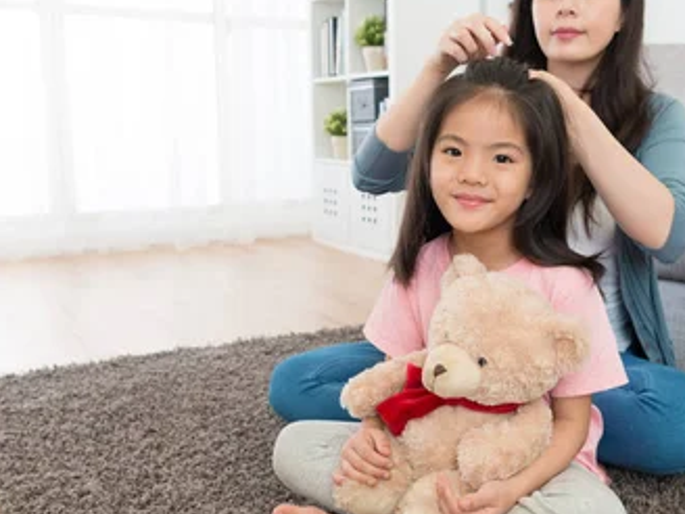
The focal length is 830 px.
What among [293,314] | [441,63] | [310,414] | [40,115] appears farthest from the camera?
[40,115]

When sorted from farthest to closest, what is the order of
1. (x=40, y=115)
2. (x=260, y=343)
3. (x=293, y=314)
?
(x=40, y=115)
(x=293, y=314)
(x=260, y=343)

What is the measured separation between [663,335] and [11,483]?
1017mm

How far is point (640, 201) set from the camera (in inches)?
41.1

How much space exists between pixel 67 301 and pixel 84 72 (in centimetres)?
133

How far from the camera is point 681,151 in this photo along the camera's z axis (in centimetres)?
120

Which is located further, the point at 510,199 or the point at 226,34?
the point at 226,34

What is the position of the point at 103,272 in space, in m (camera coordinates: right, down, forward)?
(-0.89, 0.06, 3.19)

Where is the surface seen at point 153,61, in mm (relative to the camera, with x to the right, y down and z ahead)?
(-824, -857, 3704)

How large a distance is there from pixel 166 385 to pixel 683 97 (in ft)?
5.02

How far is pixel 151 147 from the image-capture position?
3717mm

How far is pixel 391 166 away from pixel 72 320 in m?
1.46

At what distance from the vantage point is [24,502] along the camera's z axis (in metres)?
1.22

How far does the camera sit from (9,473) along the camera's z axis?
1.34 meters

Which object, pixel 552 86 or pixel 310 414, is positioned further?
pixel 310 414

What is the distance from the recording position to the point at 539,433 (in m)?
0.91

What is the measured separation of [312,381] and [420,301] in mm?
311

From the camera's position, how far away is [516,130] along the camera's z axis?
0.95 meters

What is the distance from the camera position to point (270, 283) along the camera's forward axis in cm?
293

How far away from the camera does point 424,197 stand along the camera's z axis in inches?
41.5

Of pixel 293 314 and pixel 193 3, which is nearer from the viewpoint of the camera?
pixel 293 314

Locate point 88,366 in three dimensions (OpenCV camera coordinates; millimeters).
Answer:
(-566, 246, 1905)

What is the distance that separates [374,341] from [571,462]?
11.4 inches
